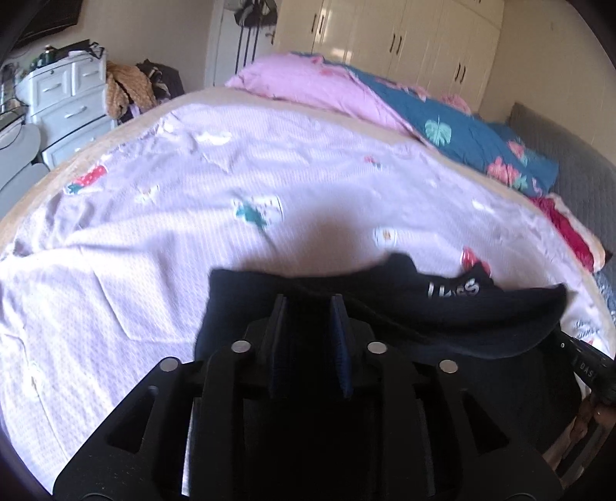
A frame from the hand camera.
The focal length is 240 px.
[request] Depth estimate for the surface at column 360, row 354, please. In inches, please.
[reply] 3.0 in
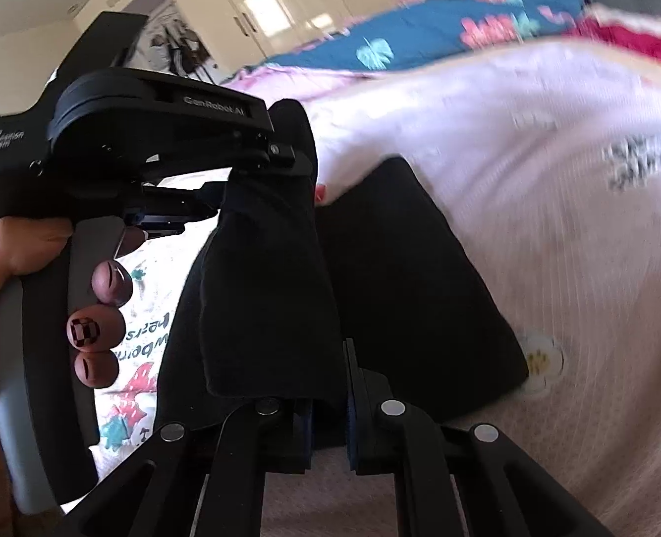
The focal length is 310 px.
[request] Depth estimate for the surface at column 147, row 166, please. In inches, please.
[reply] 3.9 in
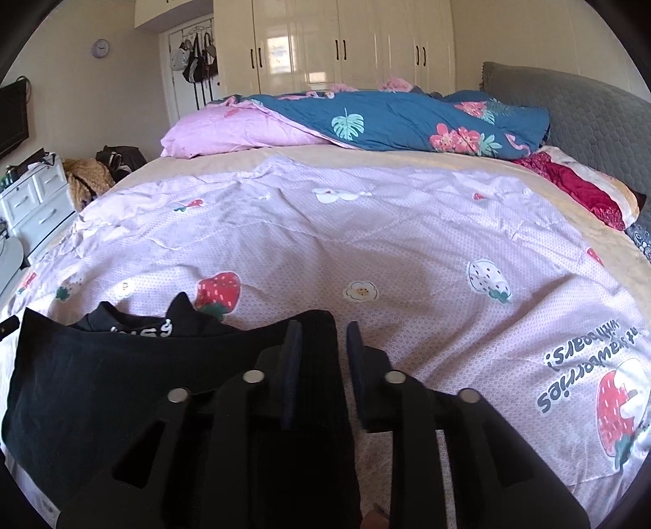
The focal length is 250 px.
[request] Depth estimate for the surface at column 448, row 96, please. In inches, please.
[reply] 40.3 in
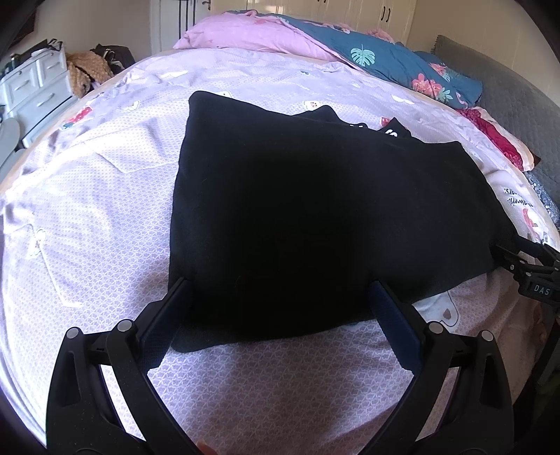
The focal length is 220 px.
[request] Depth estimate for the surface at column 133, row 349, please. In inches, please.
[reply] 2.1 in
